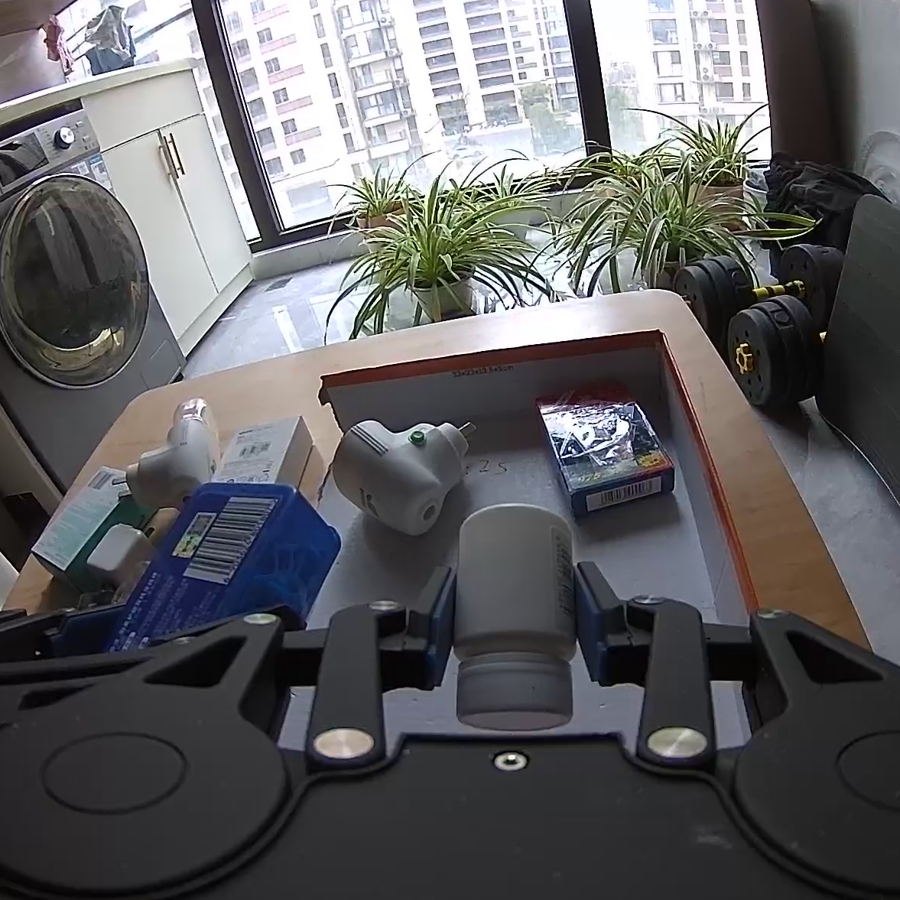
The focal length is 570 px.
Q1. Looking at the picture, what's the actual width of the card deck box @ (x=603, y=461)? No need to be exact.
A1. 6 cm

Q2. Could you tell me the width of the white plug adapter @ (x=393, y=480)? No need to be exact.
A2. 7 cm

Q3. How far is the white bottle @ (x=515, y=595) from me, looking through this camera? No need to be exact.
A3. 12 cm

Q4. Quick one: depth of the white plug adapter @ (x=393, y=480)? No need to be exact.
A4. 28 cm

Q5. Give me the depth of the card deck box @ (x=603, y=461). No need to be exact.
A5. 30 cm

